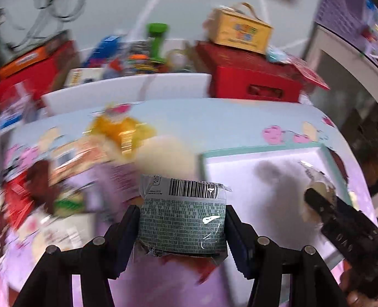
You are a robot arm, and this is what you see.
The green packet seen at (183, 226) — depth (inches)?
Somewhere near 3.9 in.
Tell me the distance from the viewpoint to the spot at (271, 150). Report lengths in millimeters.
Roughly 272 mm.
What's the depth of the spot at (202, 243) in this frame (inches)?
Somewhere near 3.8 in.
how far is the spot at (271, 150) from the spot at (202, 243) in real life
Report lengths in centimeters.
The distance is about 23.1 cm.
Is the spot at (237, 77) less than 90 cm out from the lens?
yes
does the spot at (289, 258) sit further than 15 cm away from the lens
no
